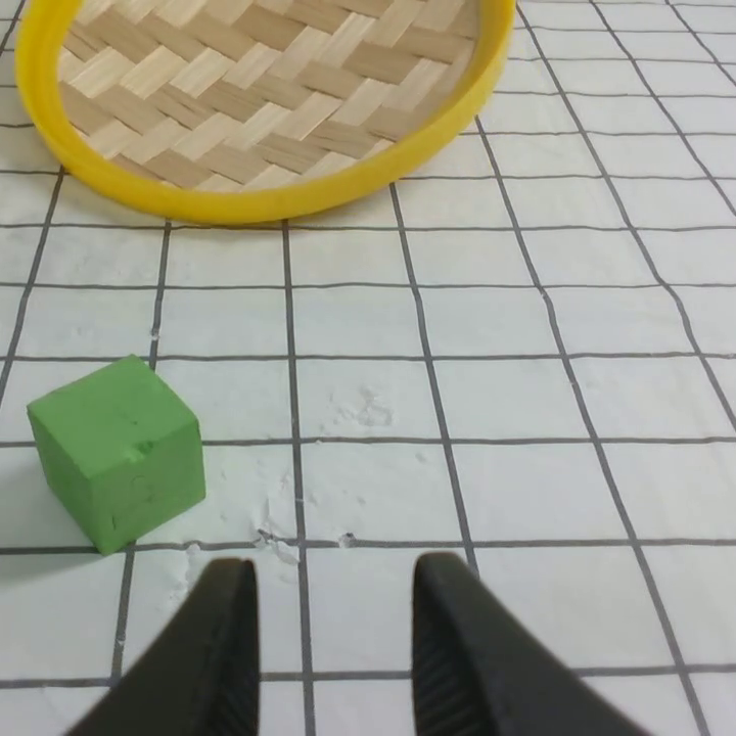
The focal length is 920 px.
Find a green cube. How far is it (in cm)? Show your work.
Pixel: (115, 425)
Edge pixels: (79, 379), (164, 522)
Apparent span = √((164 − 79)² + (522 − 379)²) = 166 px
Physical span ≈ 4.7 cm
Distance from the camera = focal length × physical span ÷ apparent span = 920 × 4.7 ÷ 166 = 26.0 cm
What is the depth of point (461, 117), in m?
0.383
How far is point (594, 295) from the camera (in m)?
0.354
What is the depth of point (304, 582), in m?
0.254
